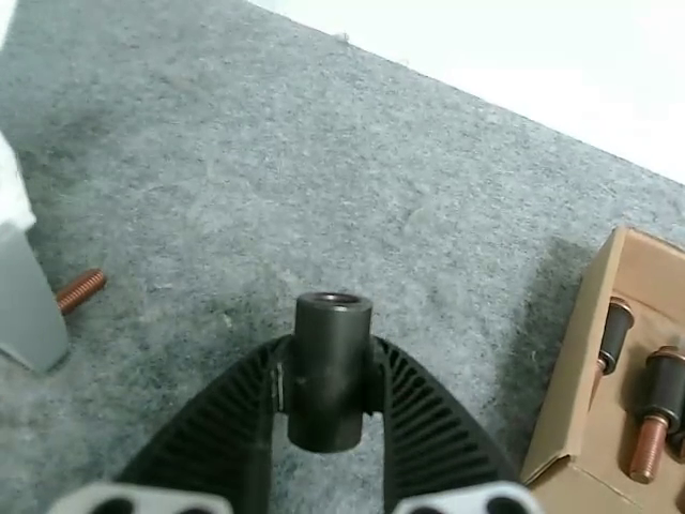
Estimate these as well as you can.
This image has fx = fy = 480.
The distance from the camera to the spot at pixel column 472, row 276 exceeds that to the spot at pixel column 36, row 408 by four inches.
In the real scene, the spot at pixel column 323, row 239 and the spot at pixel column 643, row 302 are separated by seven inches, point to point.
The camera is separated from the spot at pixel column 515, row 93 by sixteen inches.
